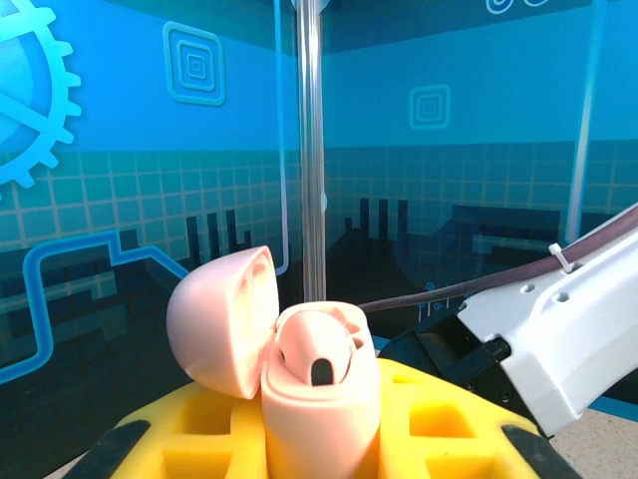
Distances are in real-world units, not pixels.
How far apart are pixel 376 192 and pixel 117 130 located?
48.4 cm

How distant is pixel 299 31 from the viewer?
792mm

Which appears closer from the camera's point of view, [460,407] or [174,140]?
[460,407]

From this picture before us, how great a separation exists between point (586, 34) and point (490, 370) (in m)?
0.617

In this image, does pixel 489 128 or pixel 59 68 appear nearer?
pixel 59 68

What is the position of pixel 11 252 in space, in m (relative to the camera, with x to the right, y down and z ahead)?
(-0.353, 0.016, 0.441)

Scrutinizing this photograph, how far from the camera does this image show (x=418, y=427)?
69 millimetres

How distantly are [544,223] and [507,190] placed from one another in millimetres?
80

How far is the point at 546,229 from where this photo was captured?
63.9cm

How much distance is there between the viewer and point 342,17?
2.514 ft

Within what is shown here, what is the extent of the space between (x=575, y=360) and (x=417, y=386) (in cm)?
14.2

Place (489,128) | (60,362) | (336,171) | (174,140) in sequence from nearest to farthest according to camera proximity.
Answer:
(60,362), (174,140), (489,128), (336,171)

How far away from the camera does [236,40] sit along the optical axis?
0.682 m

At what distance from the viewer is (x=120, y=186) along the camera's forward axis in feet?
1.767

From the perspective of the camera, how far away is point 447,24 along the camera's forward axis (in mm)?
662

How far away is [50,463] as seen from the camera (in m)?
0.493

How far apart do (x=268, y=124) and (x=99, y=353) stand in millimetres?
496

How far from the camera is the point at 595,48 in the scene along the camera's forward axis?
559 millimetres

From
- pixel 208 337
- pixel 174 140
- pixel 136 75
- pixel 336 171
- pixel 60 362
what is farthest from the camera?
pixel 336 171

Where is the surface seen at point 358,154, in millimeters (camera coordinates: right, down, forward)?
(82, -176, 808)

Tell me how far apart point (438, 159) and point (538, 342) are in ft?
1.950

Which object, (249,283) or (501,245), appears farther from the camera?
(501,245)

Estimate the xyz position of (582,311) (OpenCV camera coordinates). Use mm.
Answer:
(118, 33, 172)
